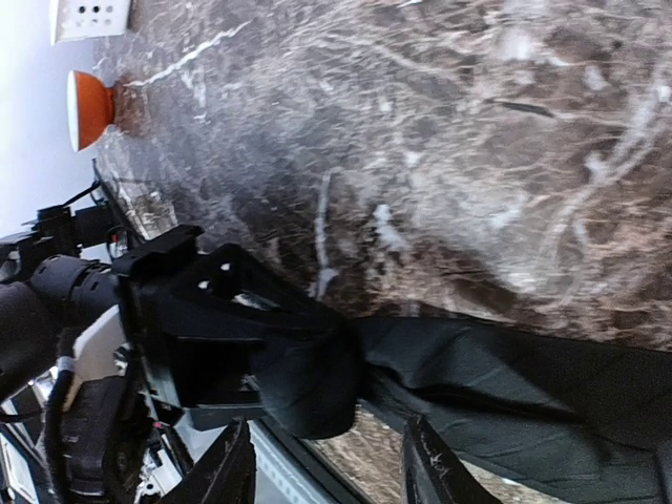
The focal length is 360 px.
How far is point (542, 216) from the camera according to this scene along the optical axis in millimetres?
90

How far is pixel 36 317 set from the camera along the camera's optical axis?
150 mm

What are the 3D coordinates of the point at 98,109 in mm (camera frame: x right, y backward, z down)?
(-302, -384, -190)

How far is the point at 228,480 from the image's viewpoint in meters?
0.068

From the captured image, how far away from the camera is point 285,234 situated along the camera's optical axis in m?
0.183

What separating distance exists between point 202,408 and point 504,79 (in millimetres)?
182

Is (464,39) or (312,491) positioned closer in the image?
(464,39)

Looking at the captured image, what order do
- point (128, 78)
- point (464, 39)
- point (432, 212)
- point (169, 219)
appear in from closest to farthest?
point (464, 39)
point (432, 212)
point (169, 219)
point (128, 78)

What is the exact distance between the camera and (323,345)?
13.7 centimetres

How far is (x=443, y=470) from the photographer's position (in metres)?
0.065

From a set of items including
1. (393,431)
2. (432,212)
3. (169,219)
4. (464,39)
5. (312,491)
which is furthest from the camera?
(169,219)

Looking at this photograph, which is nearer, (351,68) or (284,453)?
(351,68)

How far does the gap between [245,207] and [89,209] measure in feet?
1.364

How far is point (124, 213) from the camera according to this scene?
0.463 meters

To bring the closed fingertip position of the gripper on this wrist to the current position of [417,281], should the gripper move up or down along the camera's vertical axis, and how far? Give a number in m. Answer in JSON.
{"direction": "up", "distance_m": 0.041}

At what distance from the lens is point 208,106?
0.684 ft

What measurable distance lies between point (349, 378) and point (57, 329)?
168 mm

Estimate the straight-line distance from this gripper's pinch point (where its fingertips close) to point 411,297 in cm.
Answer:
6.2

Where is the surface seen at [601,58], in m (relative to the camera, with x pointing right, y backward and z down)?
(0.071, -0.064, -0.050)

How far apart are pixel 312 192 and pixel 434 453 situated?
0.118 m

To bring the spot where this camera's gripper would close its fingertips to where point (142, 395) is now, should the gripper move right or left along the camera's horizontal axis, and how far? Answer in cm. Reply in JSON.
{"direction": "left", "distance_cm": 7.4}

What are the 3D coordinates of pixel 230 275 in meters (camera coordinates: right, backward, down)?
(-0.048, -0.174, 0.011)

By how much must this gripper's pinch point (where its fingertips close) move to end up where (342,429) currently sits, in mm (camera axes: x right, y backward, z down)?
(7, -51, 26)

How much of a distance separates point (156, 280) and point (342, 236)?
8.5 centimetres

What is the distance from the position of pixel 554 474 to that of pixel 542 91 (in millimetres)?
124

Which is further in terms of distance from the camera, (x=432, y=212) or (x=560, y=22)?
(x=432, y=212)

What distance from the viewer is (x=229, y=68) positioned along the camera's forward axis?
182 mm
